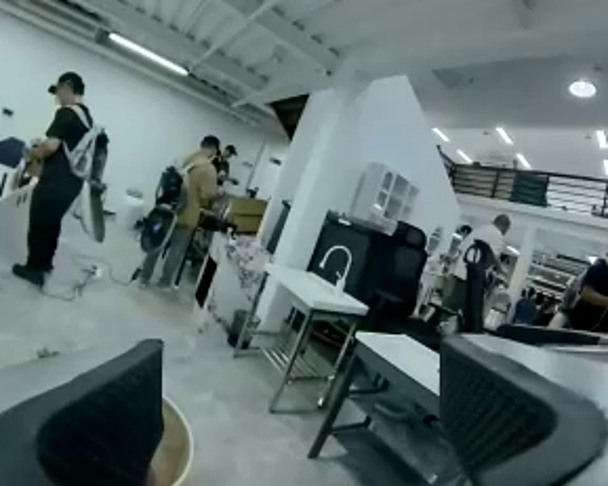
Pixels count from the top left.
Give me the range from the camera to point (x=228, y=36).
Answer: 299.6 centimeters
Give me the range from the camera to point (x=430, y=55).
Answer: 201.7 centimeters
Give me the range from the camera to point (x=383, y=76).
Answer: 259.6 centimeters
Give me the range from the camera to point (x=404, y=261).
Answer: 248.4 centimeters
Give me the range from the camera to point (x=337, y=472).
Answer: 159.7 centimeters
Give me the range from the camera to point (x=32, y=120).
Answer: 394.8 centimeters
